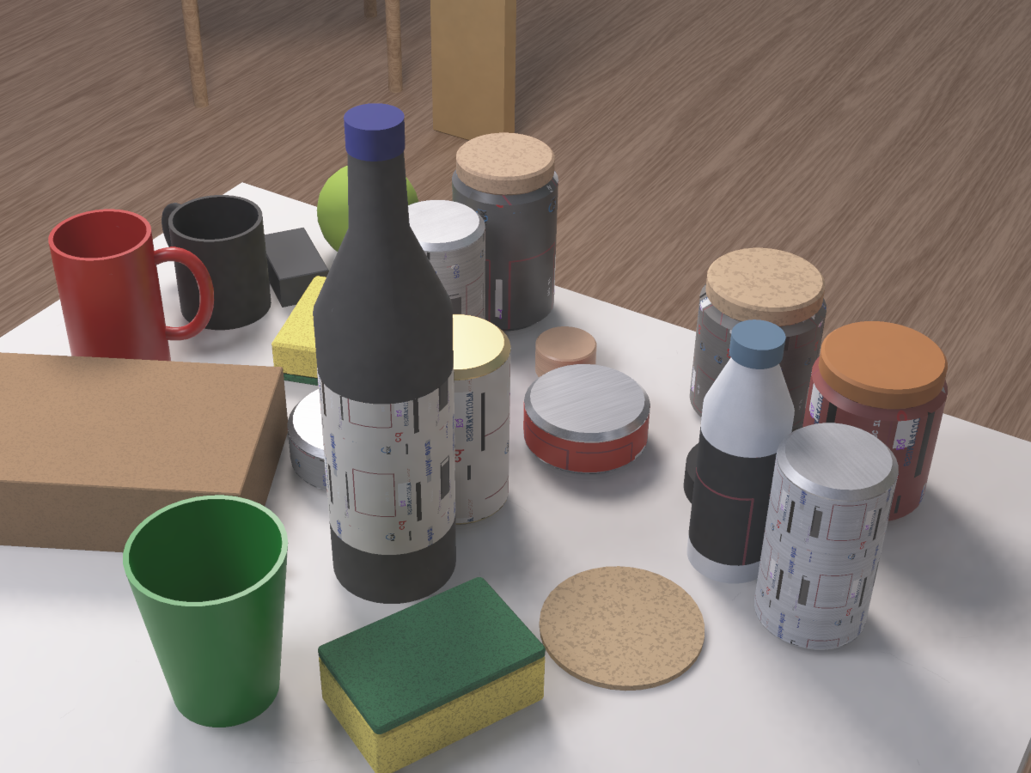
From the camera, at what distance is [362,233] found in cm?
76.3

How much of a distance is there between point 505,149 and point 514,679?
429 millimetres

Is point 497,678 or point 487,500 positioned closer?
point 497,678

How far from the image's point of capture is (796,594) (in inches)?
32.96

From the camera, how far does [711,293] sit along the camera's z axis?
979 mm

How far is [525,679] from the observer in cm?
80.8

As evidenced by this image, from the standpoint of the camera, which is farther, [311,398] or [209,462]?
[311,398]

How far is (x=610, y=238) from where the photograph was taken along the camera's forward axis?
8.196 feet

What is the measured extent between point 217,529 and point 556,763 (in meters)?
0.223

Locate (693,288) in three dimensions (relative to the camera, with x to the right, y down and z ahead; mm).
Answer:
(285, -157, 2377)

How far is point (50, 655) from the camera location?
85.1 cm

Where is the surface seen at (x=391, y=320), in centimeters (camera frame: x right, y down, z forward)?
(-6.5, -3.4, 77.4)

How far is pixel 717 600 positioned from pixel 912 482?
0.490 feet

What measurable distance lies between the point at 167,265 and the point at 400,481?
0.442 m

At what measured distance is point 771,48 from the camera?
313.3 centimetres

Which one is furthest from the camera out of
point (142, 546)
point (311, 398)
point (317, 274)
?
point (317, 274)

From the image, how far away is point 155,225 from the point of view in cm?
251.1
